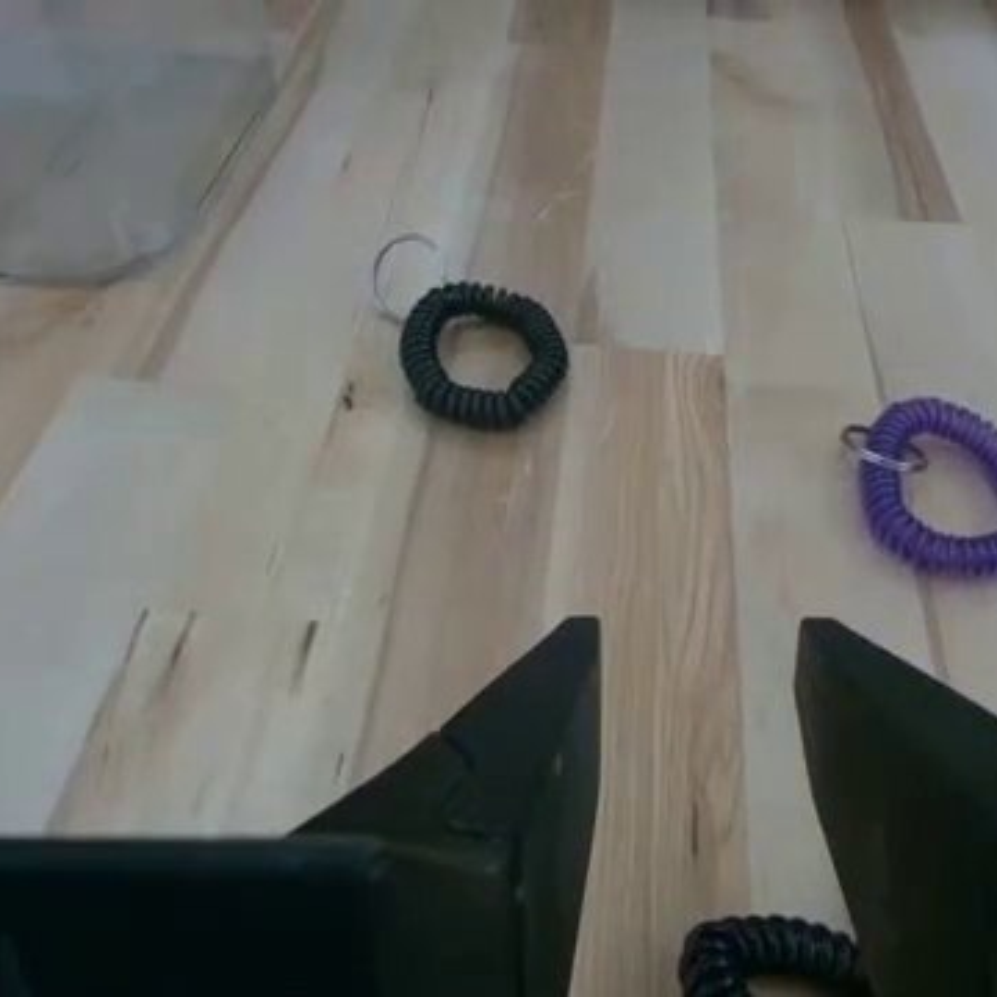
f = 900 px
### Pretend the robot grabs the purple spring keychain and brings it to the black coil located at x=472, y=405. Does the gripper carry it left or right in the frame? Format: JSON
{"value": "left"}

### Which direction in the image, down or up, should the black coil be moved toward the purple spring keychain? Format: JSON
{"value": "down"}

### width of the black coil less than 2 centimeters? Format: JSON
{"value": false}

